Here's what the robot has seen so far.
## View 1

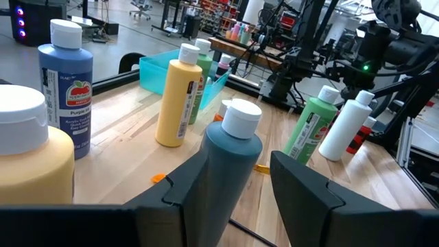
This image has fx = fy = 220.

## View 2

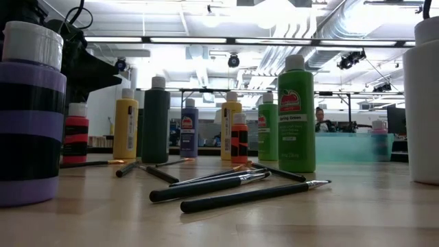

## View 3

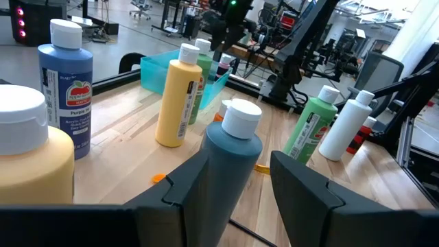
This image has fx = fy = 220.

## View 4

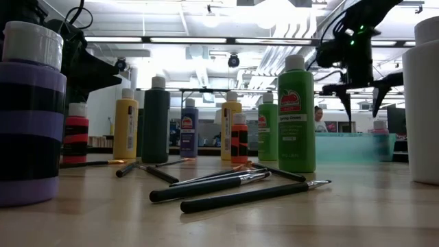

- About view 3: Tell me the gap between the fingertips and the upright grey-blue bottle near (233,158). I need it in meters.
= 0.06
